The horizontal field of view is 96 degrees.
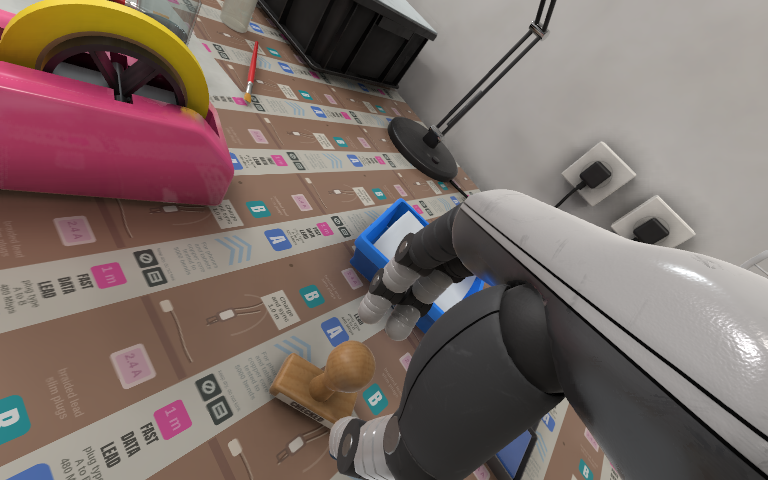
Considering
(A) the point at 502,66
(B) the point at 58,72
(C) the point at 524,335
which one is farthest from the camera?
(A) the point at 502,66

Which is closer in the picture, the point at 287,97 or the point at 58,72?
the point at 58,72

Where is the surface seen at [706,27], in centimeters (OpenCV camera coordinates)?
(50.1, -33.0, 53.5)

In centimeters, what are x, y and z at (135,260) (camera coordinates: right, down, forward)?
(-17.8, 1.5, 24.7)

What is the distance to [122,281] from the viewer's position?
0.233m

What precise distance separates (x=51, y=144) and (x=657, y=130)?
78.5 centimetres

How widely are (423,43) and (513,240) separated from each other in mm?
758

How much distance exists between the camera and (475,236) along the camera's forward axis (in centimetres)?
14.0

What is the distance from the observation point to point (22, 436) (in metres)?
0.167

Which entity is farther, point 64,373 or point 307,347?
point 307,347

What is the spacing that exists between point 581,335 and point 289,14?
0.723 m

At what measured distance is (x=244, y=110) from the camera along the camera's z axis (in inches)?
16.98

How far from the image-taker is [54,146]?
0.696 feet

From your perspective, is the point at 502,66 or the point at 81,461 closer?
the point at 81,461

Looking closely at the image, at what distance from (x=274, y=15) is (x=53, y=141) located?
554 mm

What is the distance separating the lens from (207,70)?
43.7 centimetres

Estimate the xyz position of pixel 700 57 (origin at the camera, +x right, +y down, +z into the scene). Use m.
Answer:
(0.501, -0.289, 0.545)

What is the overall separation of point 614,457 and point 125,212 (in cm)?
31.9

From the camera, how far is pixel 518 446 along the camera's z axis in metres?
0.335

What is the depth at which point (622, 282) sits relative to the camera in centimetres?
7.9

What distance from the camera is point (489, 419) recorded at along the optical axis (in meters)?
0.099

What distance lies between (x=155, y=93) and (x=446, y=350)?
0.901 ft

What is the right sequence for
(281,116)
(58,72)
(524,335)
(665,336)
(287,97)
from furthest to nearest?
(287,97) → (281,116) → (58,72) → (524,335) → (665,336)
